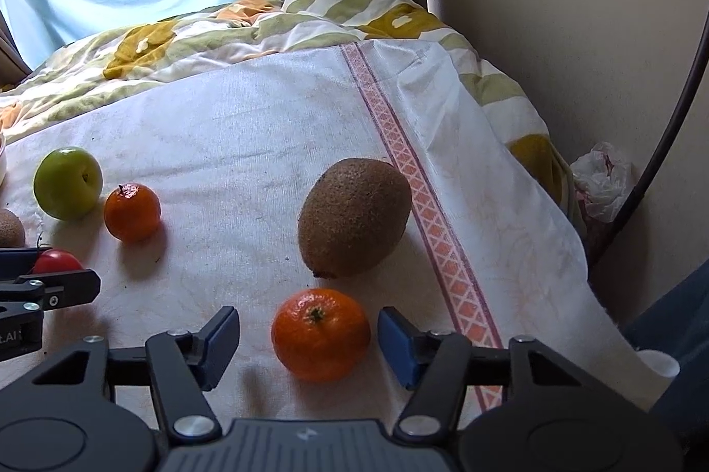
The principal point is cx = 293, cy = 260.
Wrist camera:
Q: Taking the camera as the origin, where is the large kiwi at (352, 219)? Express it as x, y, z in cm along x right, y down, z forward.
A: (2.0, -0.2, 16.2)
